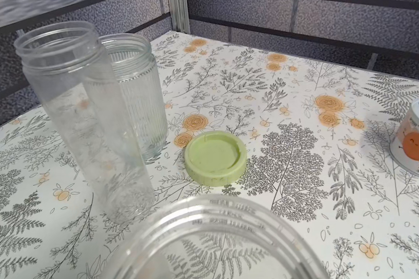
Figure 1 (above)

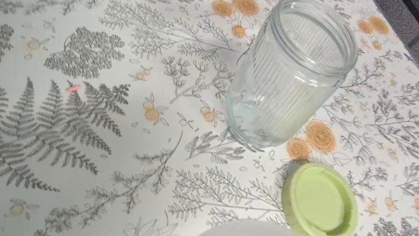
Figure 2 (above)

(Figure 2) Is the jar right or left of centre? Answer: right
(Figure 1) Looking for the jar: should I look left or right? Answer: left
